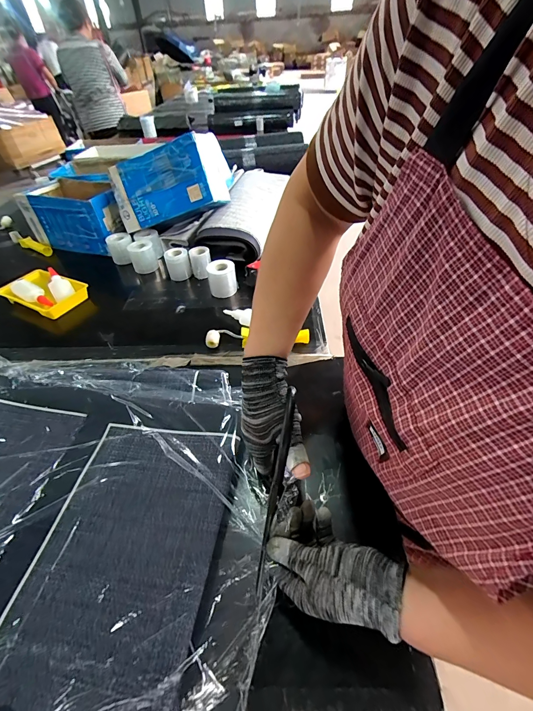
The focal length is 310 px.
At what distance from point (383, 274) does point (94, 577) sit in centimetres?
42.1

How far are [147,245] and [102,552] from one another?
0.69 meters

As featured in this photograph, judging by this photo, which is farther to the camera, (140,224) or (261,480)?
(140,224)

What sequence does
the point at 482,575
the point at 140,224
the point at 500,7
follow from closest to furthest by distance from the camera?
the point at 500,7
the point at 482,575
the point at 140,224

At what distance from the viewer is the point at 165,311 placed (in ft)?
2.33

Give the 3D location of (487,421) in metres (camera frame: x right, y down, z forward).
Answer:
(0.132, 0.039, 0.186)

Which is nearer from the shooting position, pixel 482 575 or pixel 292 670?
pixel 482 575

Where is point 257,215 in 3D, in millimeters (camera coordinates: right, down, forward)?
(-24, -382, 850)

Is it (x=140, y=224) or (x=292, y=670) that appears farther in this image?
(x=140, y=224)

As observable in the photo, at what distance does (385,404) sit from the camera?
26.9cm

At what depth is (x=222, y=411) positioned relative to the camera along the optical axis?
0.46m

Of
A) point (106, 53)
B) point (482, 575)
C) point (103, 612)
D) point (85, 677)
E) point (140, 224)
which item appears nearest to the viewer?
point (482, 575)

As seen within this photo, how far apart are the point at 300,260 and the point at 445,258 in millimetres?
176

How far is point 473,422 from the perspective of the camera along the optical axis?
0.19m

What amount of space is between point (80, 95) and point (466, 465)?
2418 mm

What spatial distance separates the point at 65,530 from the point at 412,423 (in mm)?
401

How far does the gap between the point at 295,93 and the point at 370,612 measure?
2.28 m

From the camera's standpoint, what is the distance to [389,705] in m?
0.29

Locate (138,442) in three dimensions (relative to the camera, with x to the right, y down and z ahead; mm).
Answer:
(-182, 123, 441)

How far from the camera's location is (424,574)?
0.28m

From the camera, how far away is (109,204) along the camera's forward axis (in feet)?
2.69

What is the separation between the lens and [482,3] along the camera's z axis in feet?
0.53

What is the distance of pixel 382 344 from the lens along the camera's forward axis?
0.854 feet
